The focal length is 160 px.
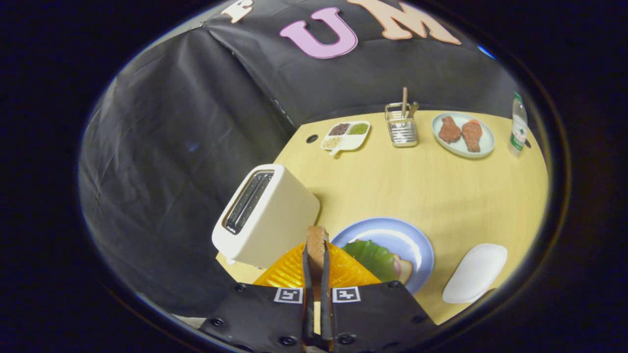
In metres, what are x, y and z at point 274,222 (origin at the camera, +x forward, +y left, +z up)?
(0.268, 0.077, -0.081)

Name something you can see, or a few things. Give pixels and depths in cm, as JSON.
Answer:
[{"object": "toaster", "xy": [267, 215], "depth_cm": 25.4}]

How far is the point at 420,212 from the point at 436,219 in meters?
0.04

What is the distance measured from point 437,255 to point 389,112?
414mm

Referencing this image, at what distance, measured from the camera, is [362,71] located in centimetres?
46.8

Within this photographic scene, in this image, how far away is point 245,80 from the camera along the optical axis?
23.21 inches

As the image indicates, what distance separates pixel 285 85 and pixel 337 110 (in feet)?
0.97

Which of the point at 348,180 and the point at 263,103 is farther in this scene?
the point at 263,103

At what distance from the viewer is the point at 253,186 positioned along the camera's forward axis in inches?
11.43

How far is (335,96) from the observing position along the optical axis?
0.63m

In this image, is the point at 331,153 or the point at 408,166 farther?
the point at 331,153

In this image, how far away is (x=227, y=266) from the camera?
0.40 m

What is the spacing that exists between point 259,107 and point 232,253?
76.9 cm

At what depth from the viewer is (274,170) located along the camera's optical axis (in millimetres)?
286

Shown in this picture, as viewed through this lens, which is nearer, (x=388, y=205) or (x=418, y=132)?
(x=388, y=205)

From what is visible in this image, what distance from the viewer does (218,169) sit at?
1.935 ft

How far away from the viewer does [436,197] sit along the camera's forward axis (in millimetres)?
266

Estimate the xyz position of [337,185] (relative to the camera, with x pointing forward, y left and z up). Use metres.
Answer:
(0.416, -0.049, -0.008)
